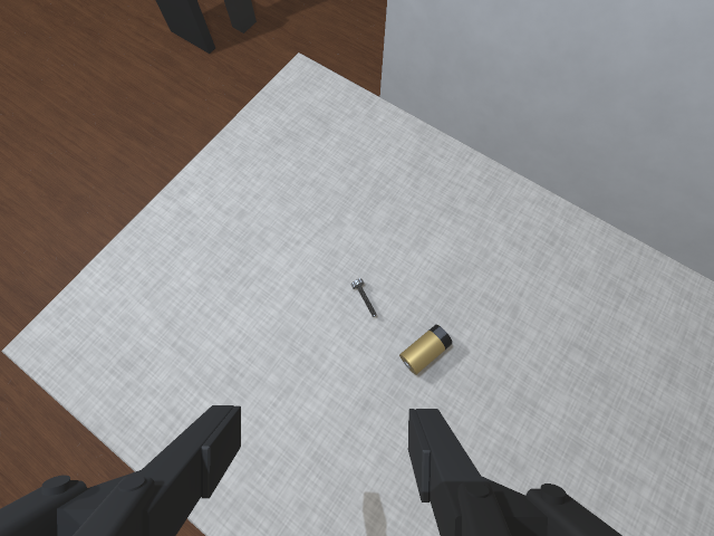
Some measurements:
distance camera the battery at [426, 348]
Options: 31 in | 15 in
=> 15 in
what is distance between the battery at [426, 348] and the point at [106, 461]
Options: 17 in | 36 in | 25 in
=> 36 in
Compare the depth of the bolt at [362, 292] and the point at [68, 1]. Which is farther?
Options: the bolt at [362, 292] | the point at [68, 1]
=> the point at [68, 1]
